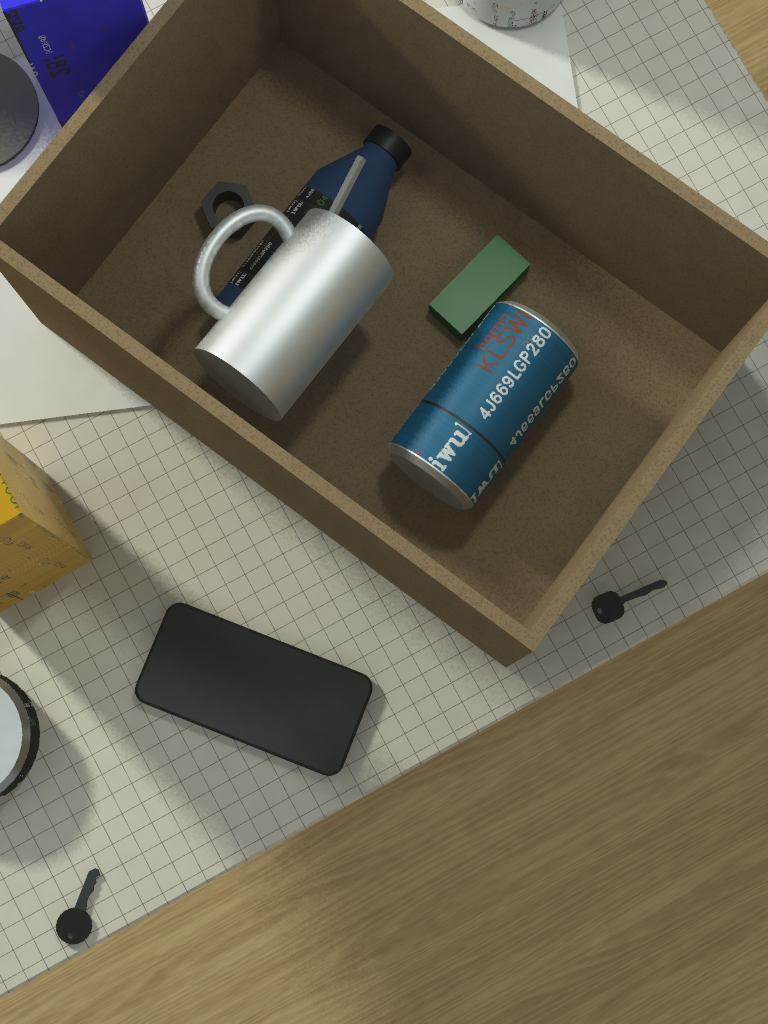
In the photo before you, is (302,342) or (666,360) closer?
(302,342)

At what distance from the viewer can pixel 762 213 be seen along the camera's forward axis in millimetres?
1003

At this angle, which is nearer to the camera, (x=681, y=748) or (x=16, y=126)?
(x=16, y=126)

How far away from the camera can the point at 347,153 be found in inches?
39.45

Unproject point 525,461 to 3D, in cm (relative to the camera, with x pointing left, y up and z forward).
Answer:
(-9.2, 3.3, 97.0)

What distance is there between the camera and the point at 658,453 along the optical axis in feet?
2.663

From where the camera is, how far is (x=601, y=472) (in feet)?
3.181

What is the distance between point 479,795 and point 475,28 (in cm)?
81.5

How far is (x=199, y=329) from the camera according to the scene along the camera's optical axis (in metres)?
0.983

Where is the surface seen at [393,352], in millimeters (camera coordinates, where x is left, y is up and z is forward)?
(-6, 105, 981)

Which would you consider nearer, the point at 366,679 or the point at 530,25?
the point at 366,679

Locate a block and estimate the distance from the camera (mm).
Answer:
[478, 287], 970 mm

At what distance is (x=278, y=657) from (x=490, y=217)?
32.4cm

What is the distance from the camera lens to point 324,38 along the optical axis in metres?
0.960

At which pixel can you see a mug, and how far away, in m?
(287, 306), 0.866 m

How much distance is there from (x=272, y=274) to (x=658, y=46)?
34.2cm

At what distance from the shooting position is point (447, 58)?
86.5 cm

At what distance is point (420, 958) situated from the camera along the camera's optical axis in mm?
1517

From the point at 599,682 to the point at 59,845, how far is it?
75.8cm
